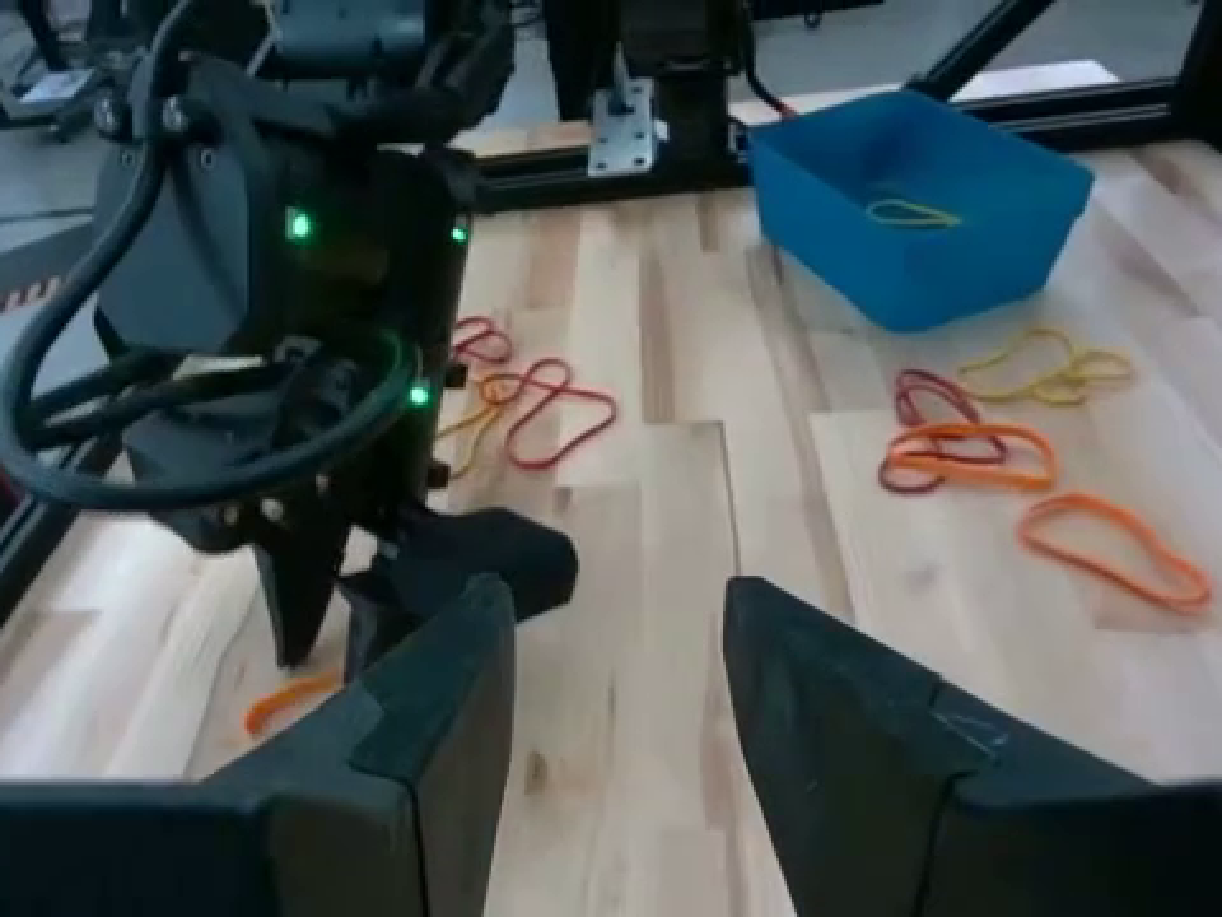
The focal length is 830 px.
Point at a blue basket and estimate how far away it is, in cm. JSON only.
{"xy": [887, 149], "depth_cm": 58.3}
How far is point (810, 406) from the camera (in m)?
0.436
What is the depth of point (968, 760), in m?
0.061
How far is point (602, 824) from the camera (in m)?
0.288
